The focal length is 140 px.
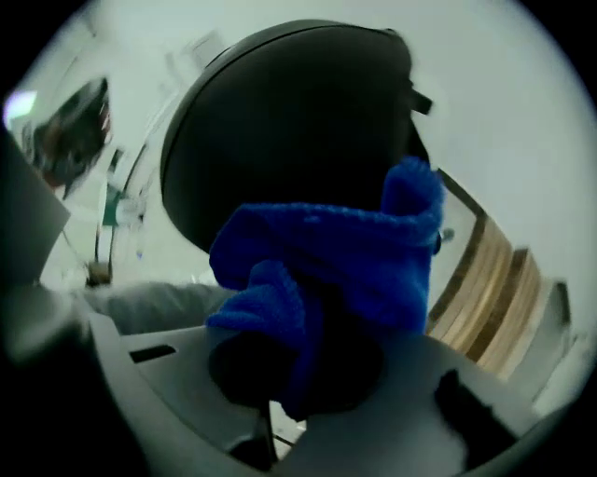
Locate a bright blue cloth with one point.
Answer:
[345, 251]

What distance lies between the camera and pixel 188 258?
3.461 feet
